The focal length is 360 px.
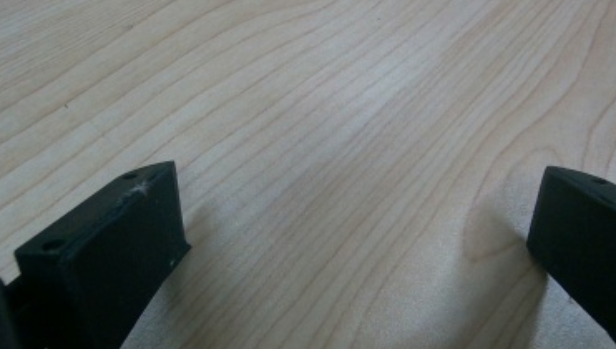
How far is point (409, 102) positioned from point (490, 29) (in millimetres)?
46

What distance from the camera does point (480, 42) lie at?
0.407ft

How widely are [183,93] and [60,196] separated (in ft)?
0.154

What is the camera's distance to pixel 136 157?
112 mm

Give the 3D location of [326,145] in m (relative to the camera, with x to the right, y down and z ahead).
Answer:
(0.006, -0.009, 0.111)

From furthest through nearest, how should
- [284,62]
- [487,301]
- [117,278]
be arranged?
[284,62]
[487,301]
[117,278]

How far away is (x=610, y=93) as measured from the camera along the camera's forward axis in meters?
0.114

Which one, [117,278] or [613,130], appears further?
[613,130]

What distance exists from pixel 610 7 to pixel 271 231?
14.8cm

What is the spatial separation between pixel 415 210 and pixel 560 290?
0.136 ft

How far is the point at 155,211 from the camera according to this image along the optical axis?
0.076 metres

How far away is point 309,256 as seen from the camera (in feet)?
0.321

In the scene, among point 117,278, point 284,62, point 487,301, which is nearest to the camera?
point 117,278

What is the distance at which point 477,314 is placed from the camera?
0.090 meters

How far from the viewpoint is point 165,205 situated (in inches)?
3.14

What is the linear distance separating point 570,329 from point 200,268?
0.314 ft

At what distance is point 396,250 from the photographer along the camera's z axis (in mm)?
97

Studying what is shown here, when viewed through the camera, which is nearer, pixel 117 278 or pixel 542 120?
pixel 117 278

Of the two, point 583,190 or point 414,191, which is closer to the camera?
point 583,190

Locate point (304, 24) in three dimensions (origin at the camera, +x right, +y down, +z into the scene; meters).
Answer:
(-0.001, -0.055, 0.130)

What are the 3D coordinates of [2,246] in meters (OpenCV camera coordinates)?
(-0.084, 0.020, 0.102)

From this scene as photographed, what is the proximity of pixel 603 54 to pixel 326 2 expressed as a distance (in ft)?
0.328

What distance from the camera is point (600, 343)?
0.280 ft
